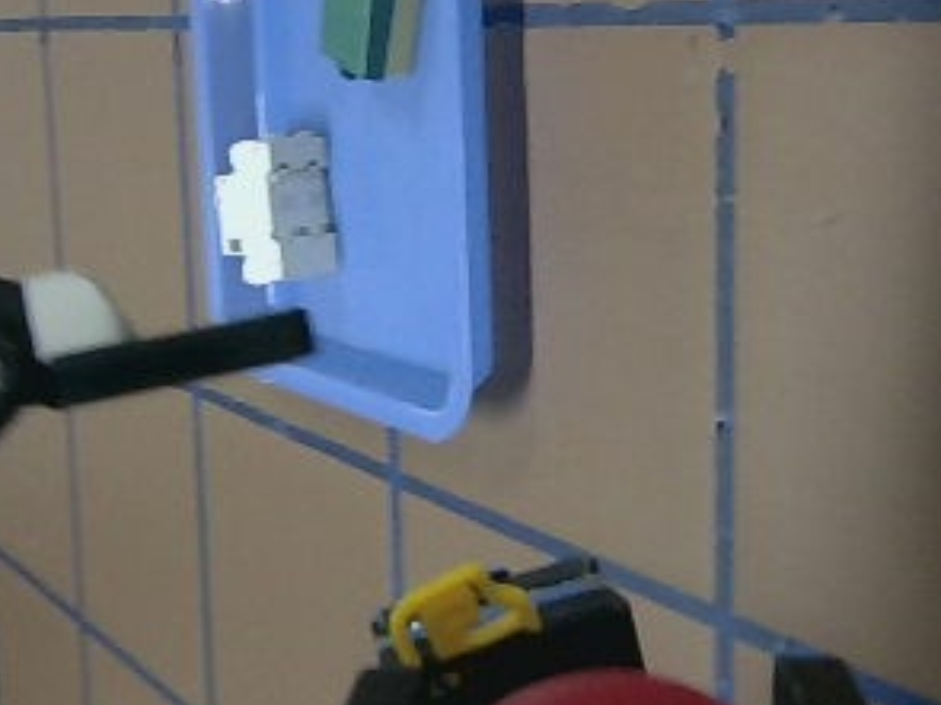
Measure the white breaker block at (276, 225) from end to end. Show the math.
Physical size ≈ 7.2 cm
Edges: (266, 139), (283, 279)
Apparent size = √((283 - 266)² + (279 - 139)²) = 141 px
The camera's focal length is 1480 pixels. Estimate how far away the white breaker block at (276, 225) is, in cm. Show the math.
Depth = focal length × physical size / apparent size = 1480 × 7.2 / 141 = 75.6 cm
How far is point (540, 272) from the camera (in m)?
0.64
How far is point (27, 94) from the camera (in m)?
1.11
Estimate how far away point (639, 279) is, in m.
0.59
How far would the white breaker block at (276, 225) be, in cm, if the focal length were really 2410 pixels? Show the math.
Depth = focal length × physical size / apparent size = 2410 × 7.2 / 141 = 123.1 cm
